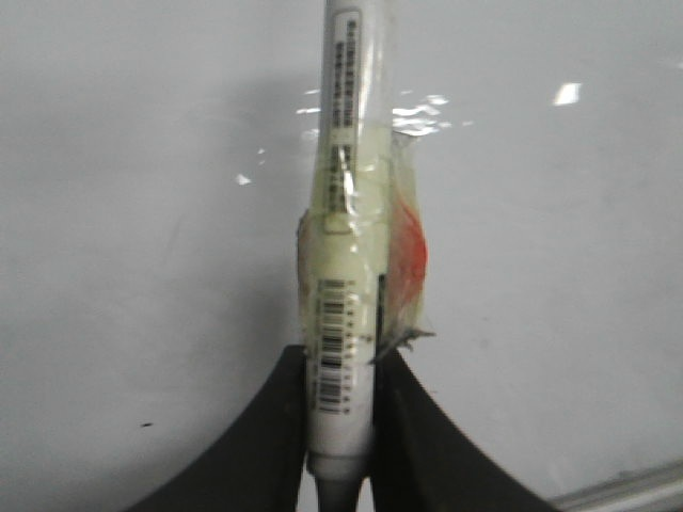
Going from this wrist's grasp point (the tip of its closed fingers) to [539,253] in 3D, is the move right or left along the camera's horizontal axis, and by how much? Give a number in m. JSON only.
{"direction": "right", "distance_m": 0.069}

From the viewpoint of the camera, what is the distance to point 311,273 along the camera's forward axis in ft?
0.321

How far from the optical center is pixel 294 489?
0.255 ft

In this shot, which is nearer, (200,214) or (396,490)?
(396,490)

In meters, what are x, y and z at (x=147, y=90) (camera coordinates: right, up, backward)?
(-0.054, 0.040, -0.146)

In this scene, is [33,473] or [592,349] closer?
[33,473]

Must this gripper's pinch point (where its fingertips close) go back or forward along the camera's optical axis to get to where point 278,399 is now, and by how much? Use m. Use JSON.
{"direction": "back", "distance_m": 0.028}

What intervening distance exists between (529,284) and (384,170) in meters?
0.112

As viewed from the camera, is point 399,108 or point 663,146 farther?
point 663,146

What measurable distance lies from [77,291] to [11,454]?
54mm

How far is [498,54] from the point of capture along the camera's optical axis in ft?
0.550

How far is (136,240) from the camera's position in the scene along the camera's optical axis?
0.154 m

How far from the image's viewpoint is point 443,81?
0.542 feet

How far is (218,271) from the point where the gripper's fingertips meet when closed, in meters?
0.061

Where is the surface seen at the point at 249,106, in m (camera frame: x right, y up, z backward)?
(-0.027, 0.037, -0.152)

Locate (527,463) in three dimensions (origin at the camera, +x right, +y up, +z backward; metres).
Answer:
(0.070, -0.087, -0.202)

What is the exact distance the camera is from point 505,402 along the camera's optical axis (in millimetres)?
194

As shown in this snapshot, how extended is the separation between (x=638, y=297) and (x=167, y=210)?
0.170 metres

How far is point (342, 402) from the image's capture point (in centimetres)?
9.4

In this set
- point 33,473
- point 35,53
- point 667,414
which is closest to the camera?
point 35,53

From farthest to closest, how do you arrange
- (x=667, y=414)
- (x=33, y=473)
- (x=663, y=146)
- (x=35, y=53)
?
1. (x=667, y=414)
2. (x=663, y=146)
3. (x=33, y=473)
4. (x=35, y=53)

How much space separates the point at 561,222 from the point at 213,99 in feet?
0.403

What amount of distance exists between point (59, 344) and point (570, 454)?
7.33 inches

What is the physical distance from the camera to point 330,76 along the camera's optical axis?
96 mm

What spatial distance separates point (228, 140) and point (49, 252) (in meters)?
0.060

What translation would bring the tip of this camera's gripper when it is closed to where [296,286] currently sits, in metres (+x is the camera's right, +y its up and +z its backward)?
(-0.014, 0.017, -0.048)

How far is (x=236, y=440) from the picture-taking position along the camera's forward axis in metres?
0.077
